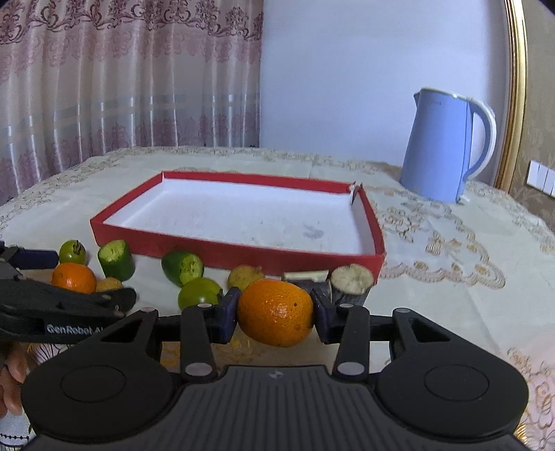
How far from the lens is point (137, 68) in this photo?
2.506 ft

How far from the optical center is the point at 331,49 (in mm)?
973

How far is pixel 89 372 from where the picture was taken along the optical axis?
0.147 ft

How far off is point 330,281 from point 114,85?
1058mm

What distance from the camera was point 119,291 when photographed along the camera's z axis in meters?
0.164

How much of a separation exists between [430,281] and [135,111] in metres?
1.060

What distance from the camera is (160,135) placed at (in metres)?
1.010

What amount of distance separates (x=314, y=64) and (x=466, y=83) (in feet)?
2.338

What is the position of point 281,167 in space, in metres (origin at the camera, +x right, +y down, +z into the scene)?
(0.013, -0.137, 0.555)

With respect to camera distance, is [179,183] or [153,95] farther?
[153,95]

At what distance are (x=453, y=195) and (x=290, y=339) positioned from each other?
20.22 inches

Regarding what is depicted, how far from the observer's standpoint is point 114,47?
26.20 inches

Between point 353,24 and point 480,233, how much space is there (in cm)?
107.4

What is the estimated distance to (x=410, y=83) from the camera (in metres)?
0.852

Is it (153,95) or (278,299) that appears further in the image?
(153,95)

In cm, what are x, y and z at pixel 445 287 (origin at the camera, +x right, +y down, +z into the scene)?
(17.7, 5.9, 22.4)

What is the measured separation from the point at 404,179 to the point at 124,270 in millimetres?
534

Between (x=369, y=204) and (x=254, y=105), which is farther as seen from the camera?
(x=254, y=105)

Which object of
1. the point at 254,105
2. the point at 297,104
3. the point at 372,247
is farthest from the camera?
the point at 254,105

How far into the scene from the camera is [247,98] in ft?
4.254

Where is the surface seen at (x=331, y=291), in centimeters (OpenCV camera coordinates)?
(4.1, 4.4, 18.3)

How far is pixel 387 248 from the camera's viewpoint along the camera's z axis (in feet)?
0.946

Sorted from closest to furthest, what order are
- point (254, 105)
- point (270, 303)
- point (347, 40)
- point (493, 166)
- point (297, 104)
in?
1. point (270, 303)
2. point (493, 166)
3. point (347, 40)
4. point (297, 104)
5. point (254, 105)
